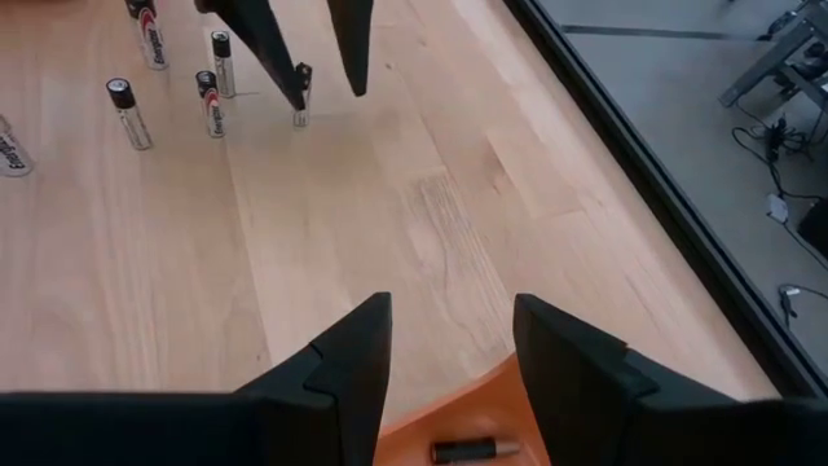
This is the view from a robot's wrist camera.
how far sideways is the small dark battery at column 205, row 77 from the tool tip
4.8 in left
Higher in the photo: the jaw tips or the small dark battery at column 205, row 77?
The small dark battery at column 205, row 77
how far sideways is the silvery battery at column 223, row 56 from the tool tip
4.9 in left
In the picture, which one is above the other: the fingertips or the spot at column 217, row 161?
The spot at column 217, row 161
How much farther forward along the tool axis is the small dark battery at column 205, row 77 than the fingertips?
5.4 in
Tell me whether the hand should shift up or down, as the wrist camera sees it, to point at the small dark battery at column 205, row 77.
Up
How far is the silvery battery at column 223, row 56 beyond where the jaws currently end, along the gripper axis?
6.5 in
